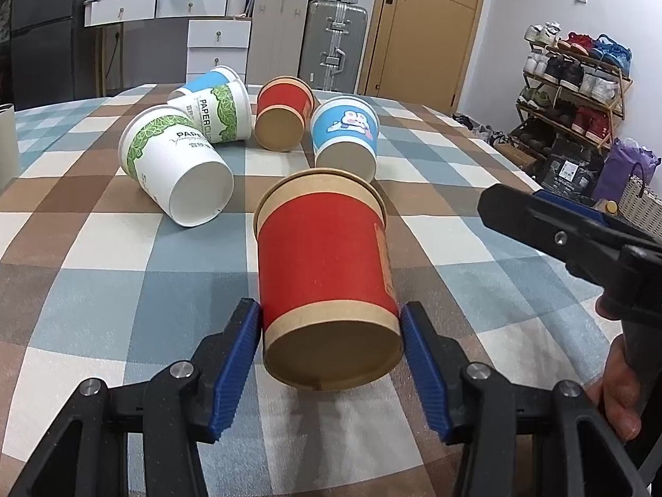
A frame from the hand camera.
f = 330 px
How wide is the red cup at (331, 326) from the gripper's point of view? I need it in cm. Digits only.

5.4

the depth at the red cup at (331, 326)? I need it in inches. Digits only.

4.1

